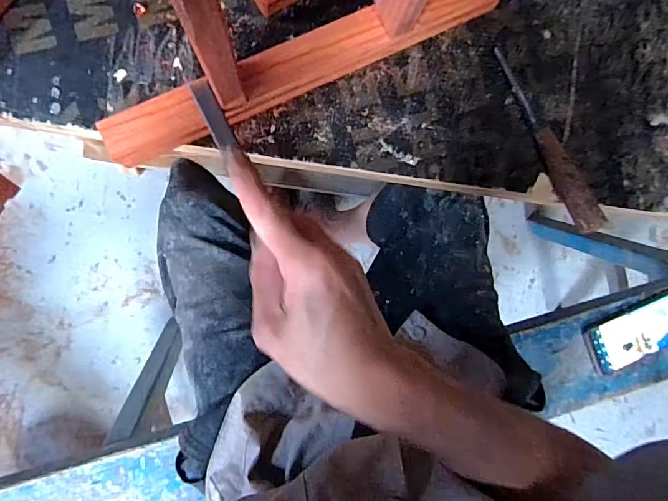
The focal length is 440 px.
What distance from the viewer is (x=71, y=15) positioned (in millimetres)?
327

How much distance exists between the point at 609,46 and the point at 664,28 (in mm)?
57

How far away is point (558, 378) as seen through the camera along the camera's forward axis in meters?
0.638

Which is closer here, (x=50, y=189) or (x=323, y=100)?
(x=323, y=100)

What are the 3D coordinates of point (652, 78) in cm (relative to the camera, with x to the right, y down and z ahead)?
(28.4, -15.3, 39.1)

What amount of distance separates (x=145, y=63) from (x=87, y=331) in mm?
854

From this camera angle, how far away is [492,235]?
1.126 m

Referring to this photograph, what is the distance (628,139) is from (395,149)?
0.214 m

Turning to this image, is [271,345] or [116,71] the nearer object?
[271,345]

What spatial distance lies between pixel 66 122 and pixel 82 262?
0.768 meters

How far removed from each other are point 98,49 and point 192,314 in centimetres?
30.4

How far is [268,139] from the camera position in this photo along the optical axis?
0.353 metres

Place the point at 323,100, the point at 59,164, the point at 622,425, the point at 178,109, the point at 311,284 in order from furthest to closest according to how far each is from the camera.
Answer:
the point at 622,425 → the point at 59,164 → the point at 323,100 → the point at 178,109 → the point at 311,284

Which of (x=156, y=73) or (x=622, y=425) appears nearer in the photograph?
(x=156, y=73)

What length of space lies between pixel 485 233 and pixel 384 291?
16.2 cm

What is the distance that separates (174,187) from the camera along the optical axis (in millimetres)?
587

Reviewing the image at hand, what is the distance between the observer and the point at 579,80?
383mm

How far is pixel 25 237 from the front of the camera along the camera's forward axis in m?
0.981

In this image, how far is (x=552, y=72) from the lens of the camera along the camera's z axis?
38.0 cm

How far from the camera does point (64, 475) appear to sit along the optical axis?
55.4 centimetres

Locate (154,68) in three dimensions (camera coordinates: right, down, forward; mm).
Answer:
(-139, -142, 340)

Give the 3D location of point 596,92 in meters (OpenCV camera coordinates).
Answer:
(0.230, -0.138, 0.383)

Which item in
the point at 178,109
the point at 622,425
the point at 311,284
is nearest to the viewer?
the point at 311,284
